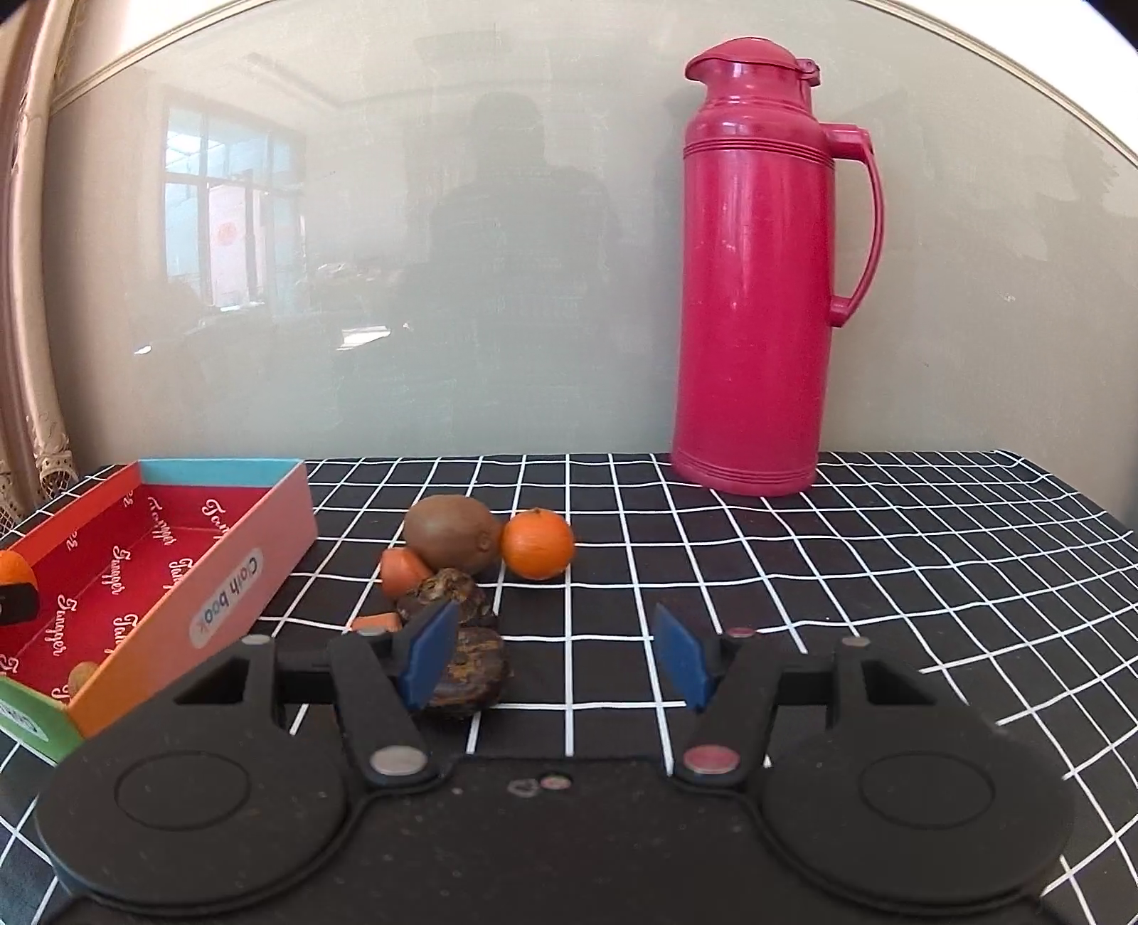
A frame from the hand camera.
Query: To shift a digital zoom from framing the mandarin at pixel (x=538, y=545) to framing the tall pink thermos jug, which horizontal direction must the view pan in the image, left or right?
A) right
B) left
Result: A)
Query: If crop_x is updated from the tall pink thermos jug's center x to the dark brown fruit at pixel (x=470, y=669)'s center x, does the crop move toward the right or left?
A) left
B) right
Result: A)
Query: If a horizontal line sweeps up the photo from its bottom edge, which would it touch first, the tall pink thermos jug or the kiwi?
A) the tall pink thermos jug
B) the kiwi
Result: B)
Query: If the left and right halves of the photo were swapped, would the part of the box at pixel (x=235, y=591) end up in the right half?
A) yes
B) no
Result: A)
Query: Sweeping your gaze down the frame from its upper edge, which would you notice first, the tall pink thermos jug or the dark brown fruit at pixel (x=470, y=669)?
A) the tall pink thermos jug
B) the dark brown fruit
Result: A)
